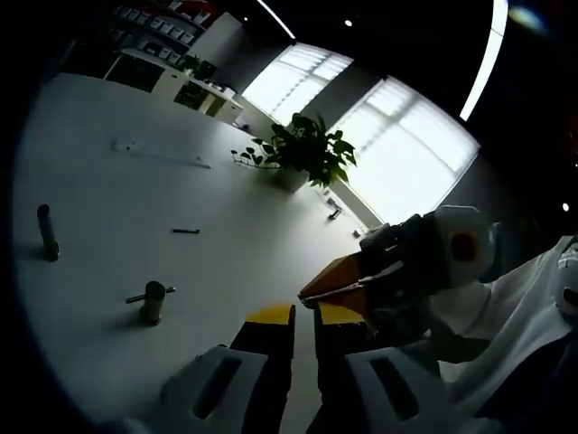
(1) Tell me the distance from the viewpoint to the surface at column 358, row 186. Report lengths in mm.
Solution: 2389 millimeters, roughly.
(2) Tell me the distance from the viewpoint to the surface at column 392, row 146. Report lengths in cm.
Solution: Close to 217.7 centimeters.
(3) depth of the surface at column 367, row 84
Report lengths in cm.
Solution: Looks like 220.8 centimeters.
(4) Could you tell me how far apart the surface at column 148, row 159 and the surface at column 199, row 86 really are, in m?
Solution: 4.040 meters or so.
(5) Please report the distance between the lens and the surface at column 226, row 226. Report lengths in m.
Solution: It's about 0.364 meters away.
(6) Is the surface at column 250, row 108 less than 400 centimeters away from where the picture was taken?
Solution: Yes.
